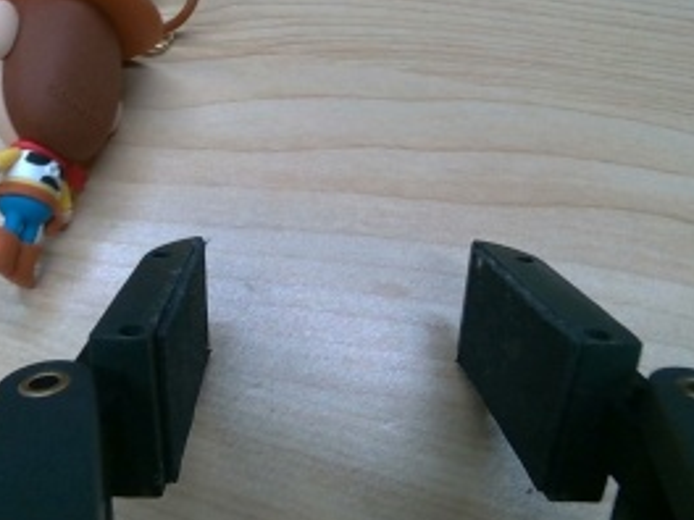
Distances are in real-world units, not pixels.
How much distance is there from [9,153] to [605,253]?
0.121m

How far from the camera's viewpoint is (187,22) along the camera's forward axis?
15.1 cm

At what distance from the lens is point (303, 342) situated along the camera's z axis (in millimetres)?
109

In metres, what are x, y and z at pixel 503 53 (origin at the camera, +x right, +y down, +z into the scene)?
(0.040, -0.054, 0.155)

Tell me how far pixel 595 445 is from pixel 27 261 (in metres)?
0.099

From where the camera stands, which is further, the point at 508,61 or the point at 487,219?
the point at 508,61

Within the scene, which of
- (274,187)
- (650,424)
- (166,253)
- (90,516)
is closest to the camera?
(90,516)

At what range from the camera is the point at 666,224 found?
131mm

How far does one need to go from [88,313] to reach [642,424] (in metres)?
0.093

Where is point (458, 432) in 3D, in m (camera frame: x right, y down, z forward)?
(0.020, 0.031, 0.104)

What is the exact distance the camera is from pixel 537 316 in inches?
3.02

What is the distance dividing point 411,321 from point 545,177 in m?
0.049

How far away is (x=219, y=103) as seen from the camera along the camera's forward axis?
138mm

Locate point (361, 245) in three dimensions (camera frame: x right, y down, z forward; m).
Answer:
(0.003, -0.003, 0.121)

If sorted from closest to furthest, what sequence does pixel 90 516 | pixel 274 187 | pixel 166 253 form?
pixel 90 516, pixel 166 253, pixel 274 187

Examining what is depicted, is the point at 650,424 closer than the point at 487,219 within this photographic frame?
Yes

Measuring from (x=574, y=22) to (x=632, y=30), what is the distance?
0.015 meters

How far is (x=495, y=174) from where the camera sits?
0.440 feet

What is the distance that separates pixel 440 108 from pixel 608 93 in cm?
4.3

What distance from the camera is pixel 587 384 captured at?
0.070m

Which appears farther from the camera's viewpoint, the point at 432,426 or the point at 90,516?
the point at 432,426

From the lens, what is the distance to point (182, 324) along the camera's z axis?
0.253 feet

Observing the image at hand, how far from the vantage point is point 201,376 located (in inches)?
3.87
